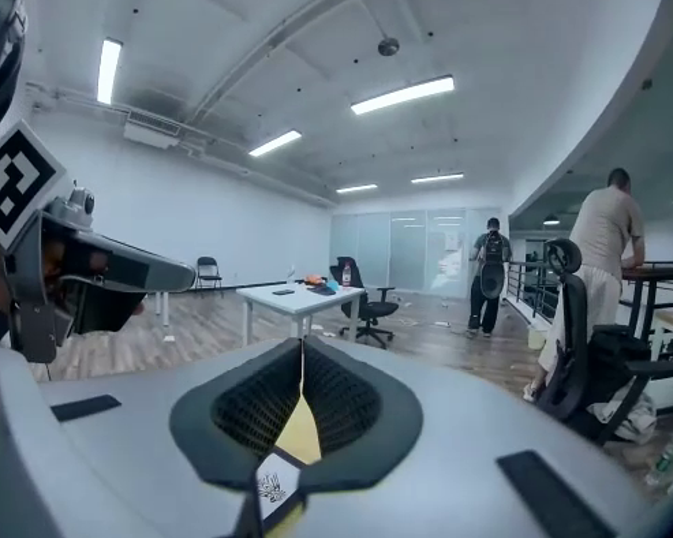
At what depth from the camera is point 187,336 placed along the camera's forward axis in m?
2.041

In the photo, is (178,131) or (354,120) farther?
(354,120)

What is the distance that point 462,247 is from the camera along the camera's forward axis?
523.6cm

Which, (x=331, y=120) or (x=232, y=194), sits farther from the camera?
(x=232, y=194)

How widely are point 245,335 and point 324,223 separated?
619.0 cm

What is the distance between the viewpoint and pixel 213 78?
1845 millimetres

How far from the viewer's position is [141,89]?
1.579 m

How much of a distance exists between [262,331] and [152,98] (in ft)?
13.925

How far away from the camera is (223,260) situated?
4394 millimetres

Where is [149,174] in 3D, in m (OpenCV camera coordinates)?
(-3.609, -1.747, 2.737)

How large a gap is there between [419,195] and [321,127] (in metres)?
3.471

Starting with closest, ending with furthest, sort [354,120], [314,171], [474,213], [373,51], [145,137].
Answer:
[373,51] → [145,137] → [354,120] → [474,213] → [314,171]

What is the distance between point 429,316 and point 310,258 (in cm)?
423.6

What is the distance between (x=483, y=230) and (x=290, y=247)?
5449mm

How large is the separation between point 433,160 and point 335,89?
3537 mm

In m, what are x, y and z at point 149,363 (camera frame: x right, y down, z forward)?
(-1.603, 0.930, 1.351)

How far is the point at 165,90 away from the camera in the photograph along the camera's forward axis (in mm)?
1796

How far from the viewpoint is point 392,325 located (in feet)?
10.563

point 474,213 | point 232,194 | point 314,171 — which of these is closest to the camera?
point 232,194

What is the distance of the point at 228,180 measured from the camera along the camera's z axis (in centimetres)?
419.7

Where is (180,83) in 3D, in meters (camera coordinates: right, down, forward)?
(-2.254, -2.711, 1.763)

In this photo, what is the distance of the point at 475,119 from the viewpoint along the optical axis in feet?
10.245

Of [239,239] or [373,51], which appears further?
[239,239]
